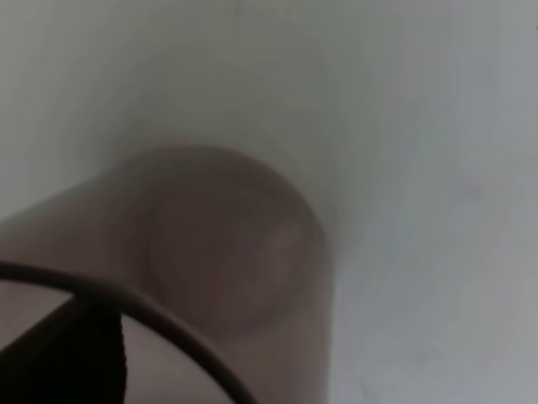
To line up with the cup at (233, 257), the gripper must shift left.
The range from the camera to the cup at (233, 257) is 16.5 cm.
